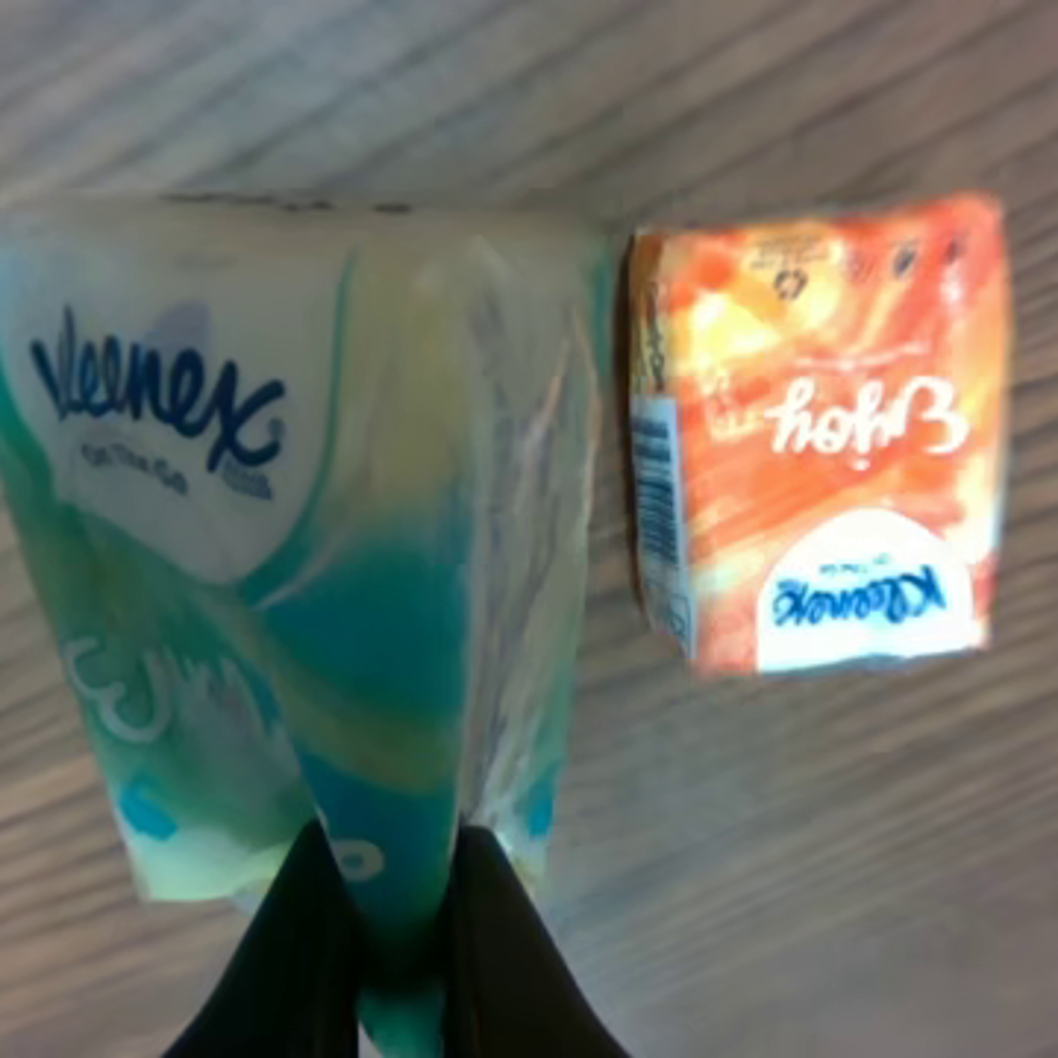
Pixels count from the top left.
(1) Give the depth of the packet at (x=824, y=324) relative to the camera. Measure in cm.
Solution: approximately 14.1 cm
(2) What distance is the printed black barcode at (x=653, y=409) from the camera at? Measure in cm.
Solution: approximately 14.9 cm
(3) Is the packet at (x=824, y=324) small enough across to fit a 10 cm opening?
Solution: yes
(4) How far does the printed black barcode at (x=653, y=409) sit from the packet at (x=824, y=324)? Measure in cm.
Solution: approximately 2.8 cm
